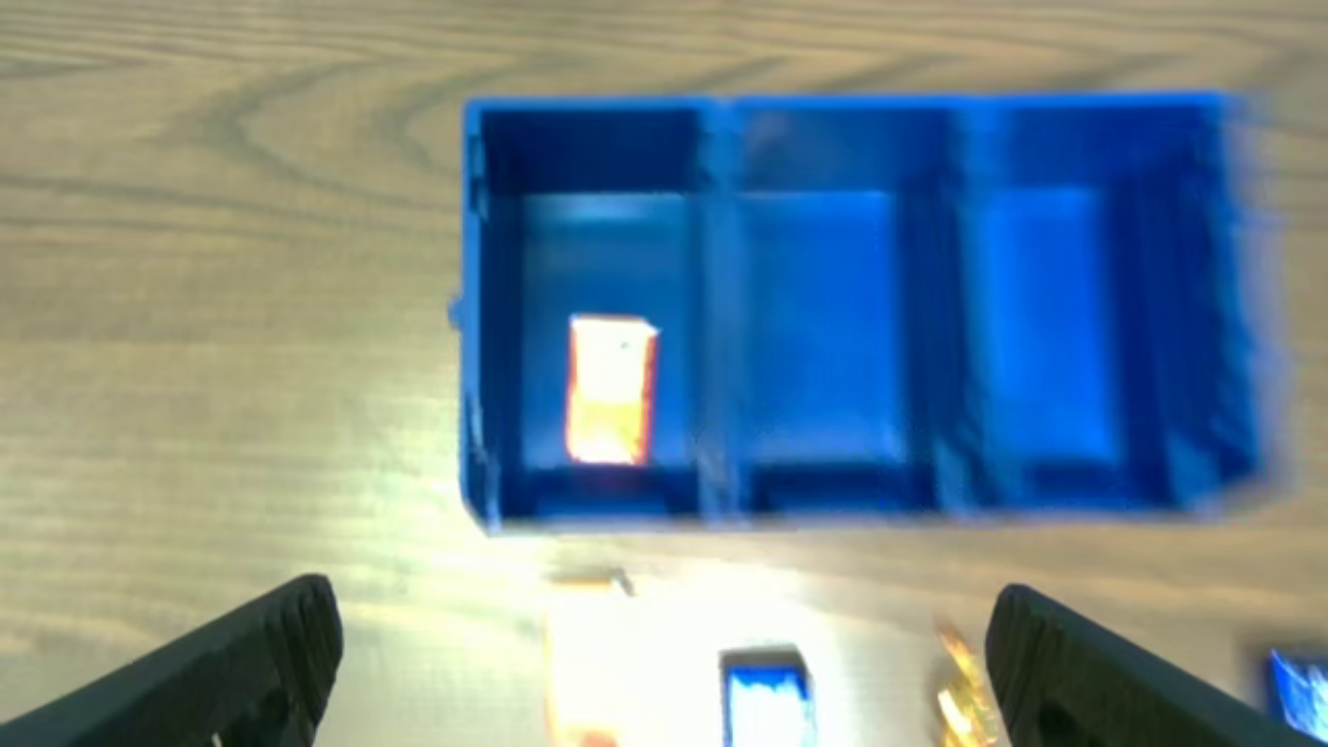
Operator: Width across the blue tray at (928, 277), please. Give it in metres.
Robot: It measures about 0.168 m.
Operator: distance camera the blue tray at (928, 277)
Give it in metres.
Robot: I'd say 0.296 m.
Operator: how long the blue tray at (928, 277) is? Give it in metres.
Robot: close to 0.291 m
